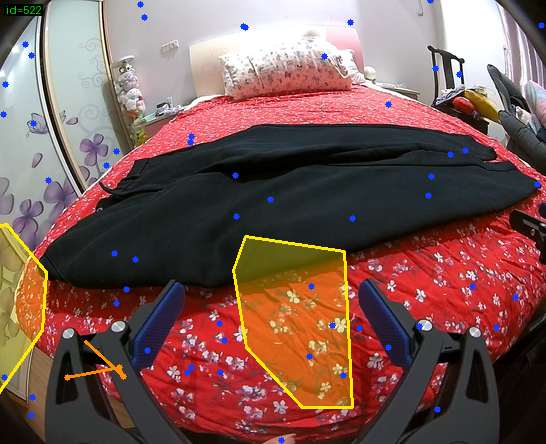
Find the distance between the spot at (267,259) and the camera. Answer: 0.148 meters.
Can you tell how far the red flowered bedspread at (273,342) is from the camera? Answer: 0.115 meters.
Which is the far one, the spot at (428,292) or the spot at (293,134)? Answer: The spot at (293,134).
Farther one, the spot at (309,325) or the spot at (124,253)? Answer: The spot at (124,253).
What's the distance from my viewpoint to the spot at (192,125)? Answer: 0.722 meters.
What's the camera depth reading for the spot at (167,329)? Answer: 0.083 meters.
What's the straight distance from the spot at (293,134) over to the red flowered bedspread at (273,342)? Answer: 0.359 meters.
